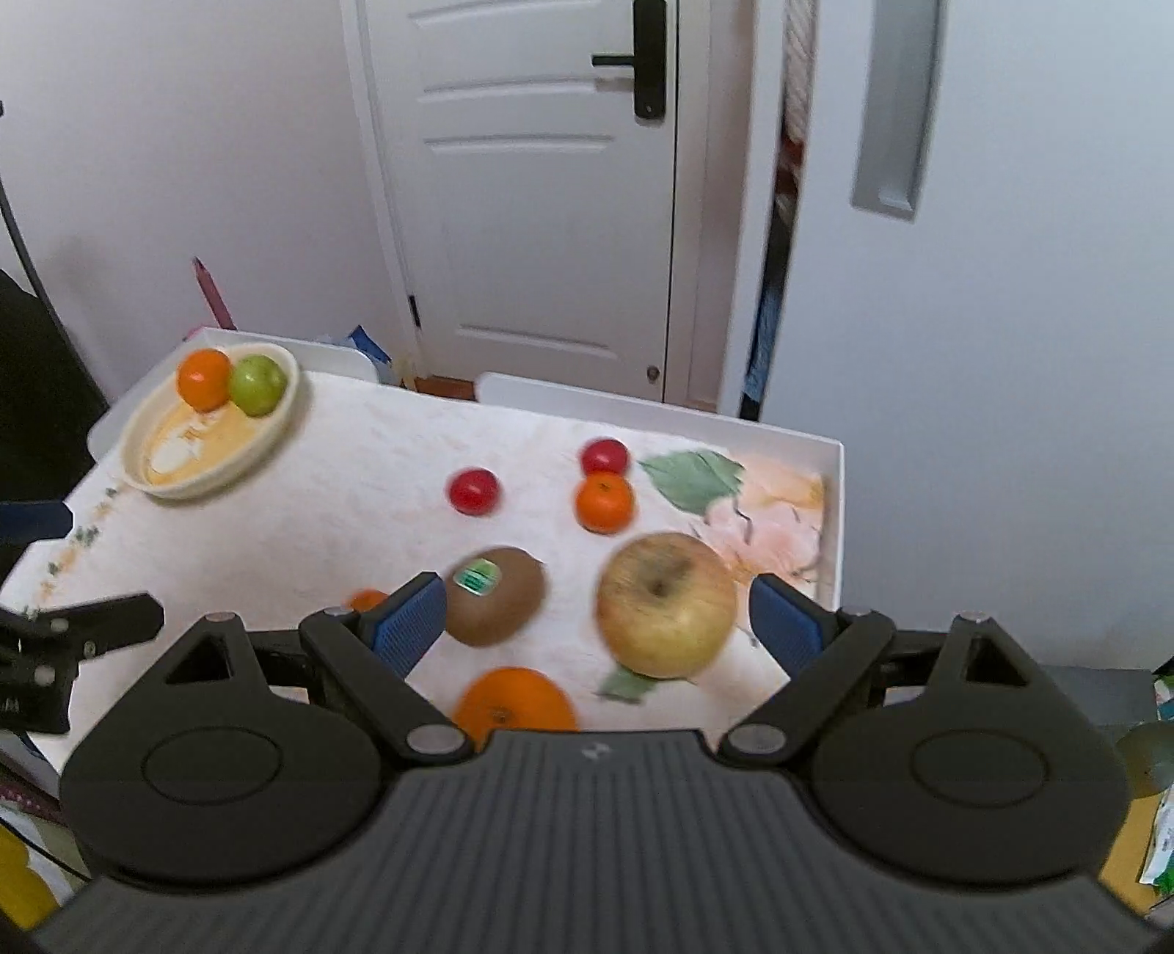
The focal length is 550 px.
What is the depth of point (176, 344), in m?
0.851
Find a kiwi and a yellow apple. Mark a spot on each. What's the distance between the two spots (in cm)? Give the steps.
Kiwi: at (496, 606), depth ≈ 27.2 cm
Yellow apple: at (666, 604), depth ≈ 24.2 cm
Difference in the image plane ≈ 8.4 cm
Depth difference = 27.2 − 24.2 = 3.0 cm
Straight-line distance = √(difference in the image plane² + depth difference²) = √(8.4² + 3.0²) = 8.9 cm
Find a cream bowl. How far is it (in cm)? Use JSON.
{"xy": [210, 442], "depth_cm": 40.8}
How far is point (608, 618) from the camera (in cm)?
25.1
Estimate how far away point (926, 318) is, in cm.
33.6
